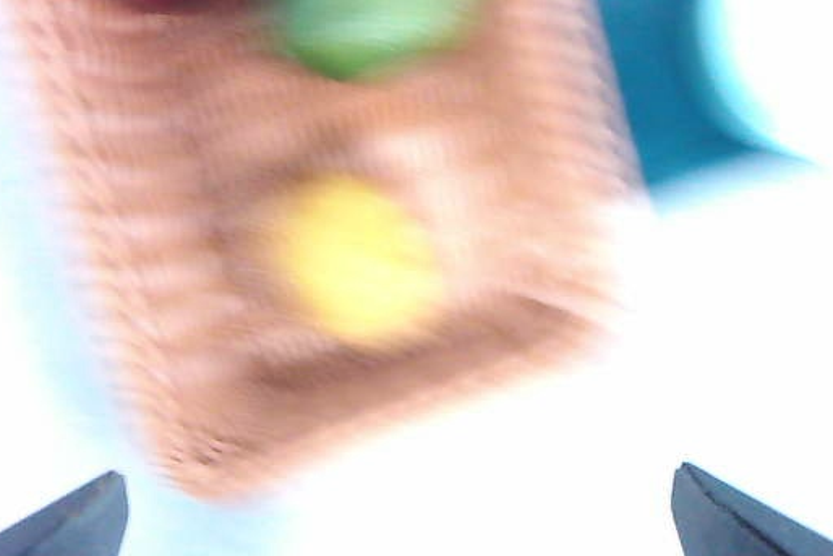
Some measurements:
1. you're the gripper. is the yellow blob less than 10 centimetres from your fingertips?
no
